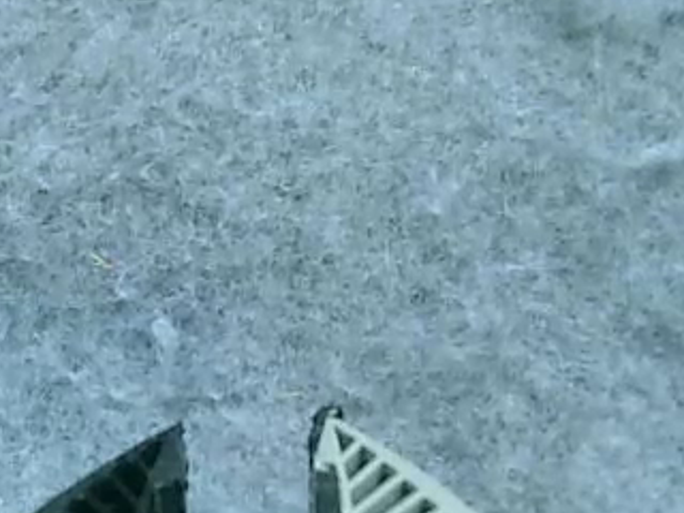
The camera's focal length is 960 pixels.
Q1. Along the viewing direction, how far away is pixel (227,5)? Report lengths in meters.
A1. 0.185 meters

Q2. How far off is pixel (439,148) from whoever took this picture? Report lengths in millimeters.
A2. 176 millimeters

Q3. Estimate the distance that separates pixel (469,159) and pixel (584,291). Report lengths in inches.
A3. 1.2 inches

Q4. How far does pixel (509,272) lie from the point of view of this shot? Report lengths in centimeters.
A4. 17.0 centimeters

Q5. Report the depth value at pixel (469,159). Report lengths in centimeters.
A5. 17.5 centimeters

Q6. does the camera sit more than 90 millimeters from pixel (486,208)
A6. yes

